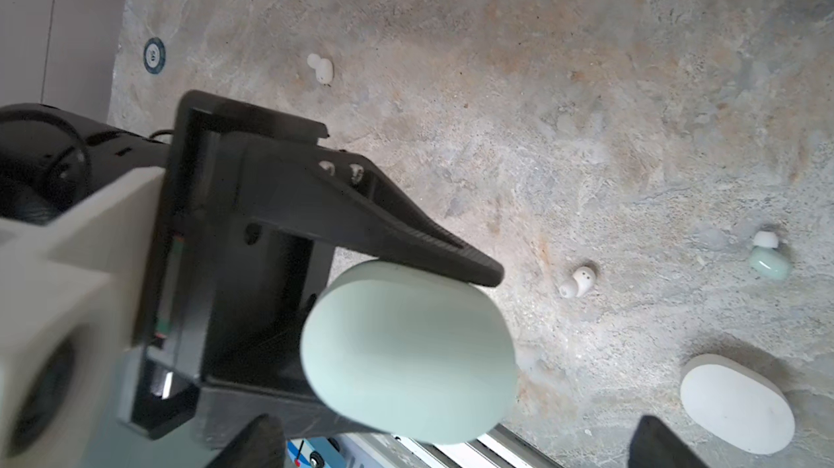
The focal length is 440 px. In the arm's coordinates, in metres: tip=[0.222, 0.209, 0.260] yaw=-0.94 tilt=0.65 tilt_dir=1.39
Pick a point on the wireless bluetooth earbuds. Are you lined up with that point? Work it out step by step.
Wireless bluetooth earbuds: pixel (577, 282)
Going straight down, the gripper lands at: (485, 395)
Error right in the image ≈ -0.016 m (measured parallel to the ground, though from here the point appears right of the landing spot)
Error up in the image ≈ -0.014 m (measured parallel to the ground, though from here the point appears above the landing spot)
Image right, in the arm's axes = (cos(yaw), sin(yaw)) = (cos(-0.94), sin(-0.94)) = (0.590, -0.808)
Image up, in the arm's axes = (-sin(yaw), cos(yaw)) = (0.808, 0.590)
Move = error right * image right + error up * image up = -0.016 * (0.590, -0.808) + (-0.014) * (0.808, 0.590) = (-0.021, 0.005) m
Target = tip + move = (0.222, 0.209) + (-0.021, 0.005) = (0.201, 0.214) m
Distance to move = sqrt((-0.021)^2 + 0.005^2) = 0.022 m
Lined up (within 0.02 m)? 0.022 >= 0.02, so no
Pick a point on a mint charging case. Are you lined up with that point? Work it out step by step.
Mint charging case: pixel (409, 351)
Going straight down, the gripper lands at: (485, 395)
Error right in the image ≈ -0.018 m
Error up in the image ≈ 0.012 m
Image right, in the arm's axes = (cos(yaw), sin(yaw)) = (cos(-0.94), sin(-0.94)) = (0.590, -0.808)
Image up, in the arm's axes = (-sin(yaw), cos(yaw)) = (0.808, 0.590)
Move = error right * image right + error up * image up = -0.018 * (0.590, -0.808) + 0.012 * (0.808, 0.590) = (-0.001, 0.022) m
Target = tip + move = (0.222, 0.209) + (-0.001, 0.022) = (0.221, 0.231) m
Distance to move = sqrt((-0.001)^2 + 0.022^2) = 0.022 m
Lined up (within 0.02 m)? 0.022 >= 0.02, so no
